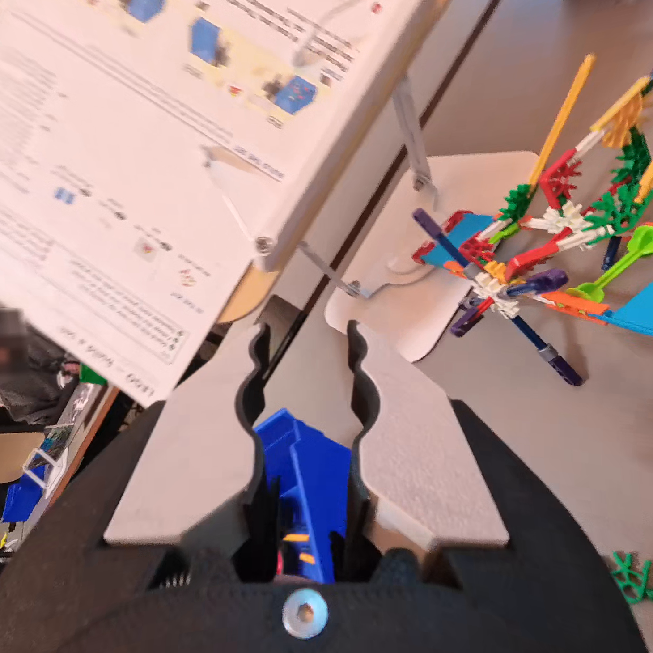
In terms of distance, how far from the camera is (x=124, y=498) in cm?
6.4

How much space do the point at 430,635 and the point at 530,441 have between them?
0.820ft

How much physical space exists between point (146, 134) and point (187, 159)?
38mm

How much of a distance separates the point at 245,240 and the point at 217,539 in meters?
0.238

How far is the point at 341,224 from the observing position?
525 mm

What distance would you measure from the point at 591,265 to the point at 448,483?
28.1 centimetres

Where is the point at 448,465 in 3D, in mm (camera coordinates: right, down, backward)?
(25, 30, -74)

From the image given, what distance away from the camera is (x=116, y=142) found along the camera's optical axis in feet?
0.937

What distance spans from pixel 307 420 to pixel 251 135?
0.924 ft

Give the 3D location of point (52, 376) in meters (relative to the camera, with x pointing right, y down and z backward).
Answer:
(-1.523, 0.284, -1.896)

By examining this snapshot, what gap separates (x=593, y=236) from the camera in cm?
21.2

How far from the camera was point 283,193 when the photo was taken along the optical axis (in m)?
0.273

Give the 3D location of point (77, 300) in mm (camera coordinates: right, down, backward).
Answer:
(-203, -20, -286)

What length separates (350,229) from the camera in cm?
50.8

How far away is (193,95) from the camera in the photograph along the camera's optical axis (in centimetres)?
28.1

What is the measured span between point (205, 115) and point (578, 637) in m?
0.330

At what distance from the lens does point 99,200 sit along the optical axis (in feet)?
0.937

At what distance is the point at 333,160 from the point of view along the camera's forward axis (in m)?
0.261
